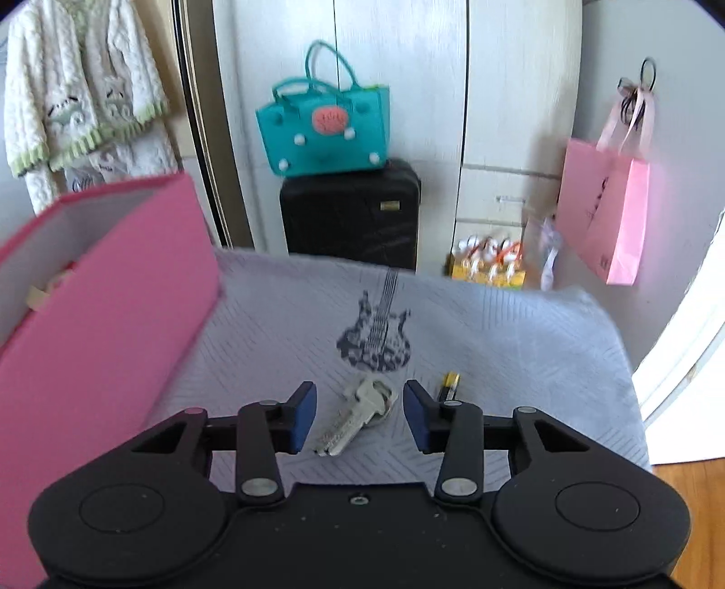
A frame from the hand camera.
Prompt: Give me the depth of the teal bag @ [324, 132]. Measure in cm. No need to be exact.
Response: 69 cm

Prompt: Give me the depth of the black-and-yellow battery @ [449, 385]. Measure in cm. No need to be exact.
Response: 19 cm

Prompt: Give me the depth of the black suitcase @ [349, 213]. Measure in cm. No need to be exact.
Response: 80 cm

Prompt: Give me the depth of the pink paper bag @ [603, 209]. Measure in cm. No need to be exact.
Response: 54 cm

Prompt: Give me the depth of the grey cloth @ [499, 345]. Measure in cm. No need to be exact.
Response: 22 cm

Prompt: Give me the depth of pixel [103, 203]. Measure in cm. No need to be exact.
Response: 24 cm

